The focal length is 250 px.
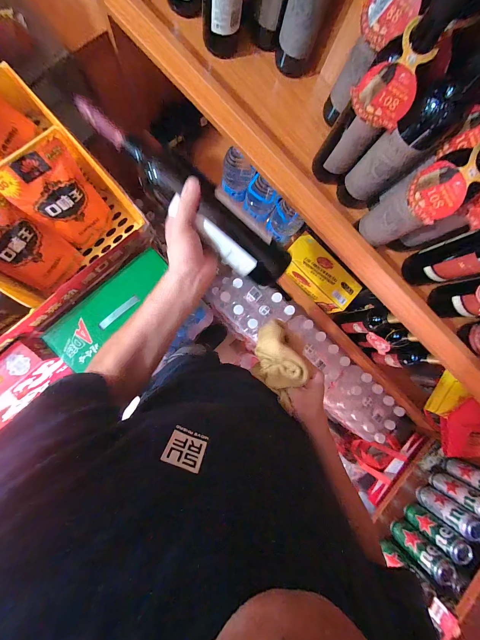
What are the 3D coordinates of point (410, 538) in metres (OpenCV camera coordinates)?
(0.509, 0.649, 0.750)

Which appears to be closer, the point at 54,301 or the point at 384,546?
the point at 54,301

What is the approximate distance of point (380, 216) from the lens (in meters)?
0.436

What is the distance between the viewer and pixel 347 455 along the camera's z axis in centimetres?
97.6

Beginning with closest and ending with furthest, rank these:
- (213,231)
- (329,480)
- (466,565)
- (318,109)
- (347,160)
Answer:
(213,231), (329,480), (347,160), (318,109), (466,565)

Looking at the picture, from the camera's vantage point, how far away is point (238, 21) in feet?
1.531

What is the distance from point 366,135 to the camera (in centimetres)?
40.2

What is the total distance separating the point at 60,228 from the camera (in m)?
0.569

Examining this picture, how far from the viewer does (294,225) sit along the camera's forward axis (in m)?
0.704

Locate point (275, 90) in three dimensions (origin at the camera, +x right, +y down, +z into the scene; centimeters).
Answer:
(7.9, -50.6, 55.7)

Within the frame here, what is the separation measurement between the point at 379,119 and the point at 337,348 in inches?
25.66

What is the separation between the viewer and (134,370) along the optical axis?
340 mm

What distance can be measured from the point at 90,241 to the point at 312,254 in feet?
2.033

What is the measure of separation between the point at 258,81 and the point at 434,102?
394 millimetres

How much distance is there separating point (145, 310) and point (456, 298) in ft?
1.870

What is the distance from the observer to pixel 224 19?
45.9 cm

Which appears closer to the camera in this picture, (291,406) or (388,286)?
(291,406)

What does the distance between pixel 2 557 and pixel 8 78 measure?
713 mm

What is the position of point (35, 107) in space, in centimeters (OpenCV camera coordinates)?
(-41.3, -42.8, 50.9)

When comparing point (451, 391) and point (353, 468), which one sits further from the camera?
point (353, 468)

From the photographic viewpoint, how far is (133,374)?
0.339 m

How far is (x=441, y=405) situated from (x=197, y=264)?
781mm

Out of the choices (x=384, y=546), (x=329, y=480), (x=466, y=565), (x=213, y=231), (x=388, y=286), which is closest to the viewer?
(x=213, y=231)
